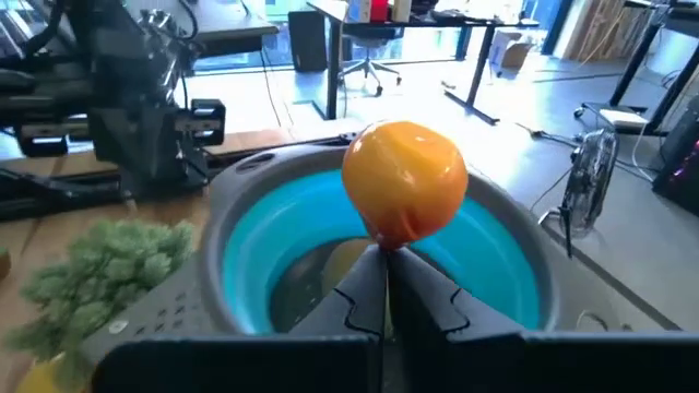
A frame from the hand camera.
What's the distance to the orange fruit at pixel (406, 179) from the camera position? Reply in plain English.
Looks like 0.08 m.

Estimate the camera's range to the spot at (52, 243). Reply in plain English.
The camera is 0.45 m from the spot at (52, 243).

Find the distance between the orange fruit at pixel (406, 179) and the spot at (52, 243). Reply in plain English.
Somewhere around 0.55 m.

